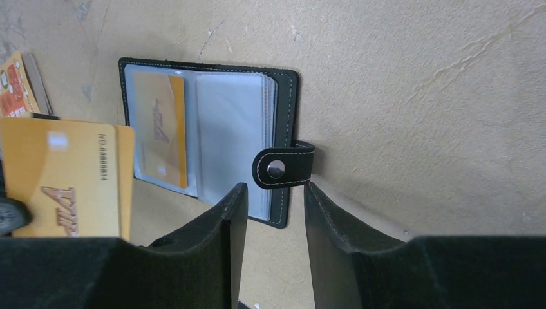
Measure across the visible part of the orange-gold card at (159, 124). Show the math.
True size ≈ 8.5 cm
Edge pixels: (157, 73), (162, 180)
Size in the image = √((162 - 157)² + (180 - 73)²) = 107 px
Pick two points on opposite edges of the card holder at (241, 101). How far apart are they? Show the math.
True size ≈ 9.8 cm
Edge pixels: (209, 202), (219, 65)
Size in the image = √((219 - 209)² + (202 - 65)²) = 137 px
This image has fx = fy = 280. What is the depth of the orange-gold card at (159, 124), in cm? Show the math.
Depth = focal length × true size / size in the image = 280 × 8.5 / 107 = 22.2 cm
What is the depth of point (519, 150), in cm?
12.2
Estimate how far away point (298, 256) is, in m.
0.194
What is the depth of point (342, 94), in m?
0.153
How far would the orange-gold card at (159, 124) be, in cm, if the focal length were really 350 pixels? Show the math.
Depth = focal length × true size / size in the image = 350 × 8.5 / 107 = 27.8 cm
